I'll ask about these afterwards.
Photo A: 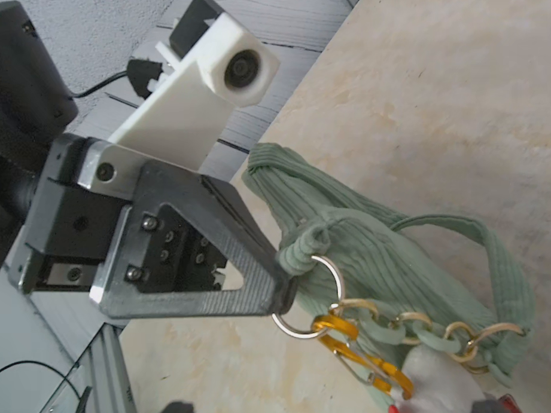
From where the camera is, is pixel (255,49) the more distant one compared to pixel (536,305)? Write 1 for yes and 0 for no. 0
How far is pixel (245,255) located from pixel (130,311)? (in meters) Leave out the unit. 0.053
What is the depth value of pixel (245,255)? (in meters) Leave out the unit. 0.164
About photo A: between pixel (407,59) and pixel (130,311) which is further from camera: pixel (407,59)
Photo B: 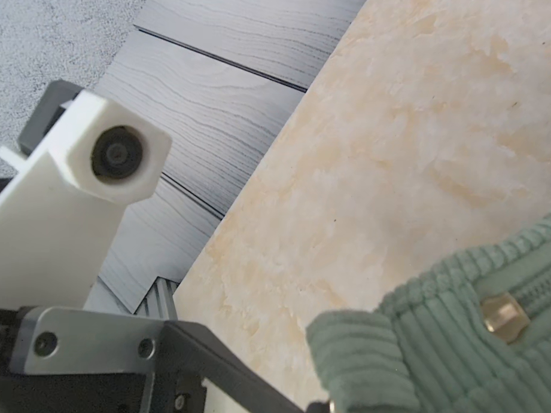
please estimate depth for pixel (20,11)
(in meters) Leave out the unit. 0.504
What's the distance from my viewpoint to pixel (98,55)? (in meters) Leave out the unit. 0.551
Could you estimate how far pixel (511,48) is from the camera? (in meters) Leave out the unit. 0.314
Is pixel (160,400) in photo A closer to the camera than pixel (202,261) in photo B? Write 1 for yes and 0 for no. 1
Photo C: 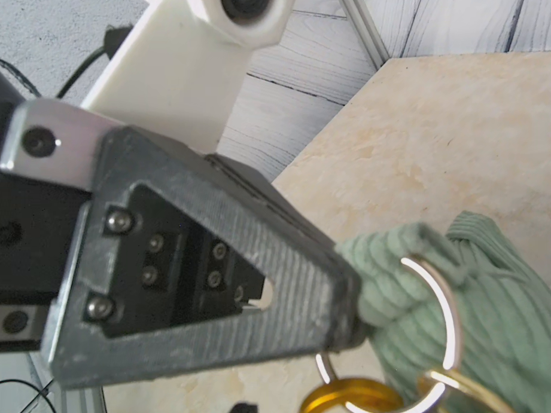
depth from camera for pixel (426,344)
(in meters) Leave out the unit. 0.077
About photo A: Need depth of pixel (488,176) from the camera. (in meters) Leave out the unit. 0.323
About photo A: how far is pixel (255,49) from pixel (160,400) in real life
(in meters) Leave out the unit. 0.433
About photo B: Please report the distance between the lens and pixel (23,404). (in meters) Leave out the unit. 0.139
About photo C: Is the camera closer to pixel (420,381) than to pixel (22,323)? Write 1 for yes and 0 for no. 1
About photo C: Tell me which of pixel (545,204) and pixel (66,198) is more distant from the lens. pixel (545,204)
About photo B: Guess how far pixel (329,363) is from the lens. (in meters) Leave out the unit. 0.076
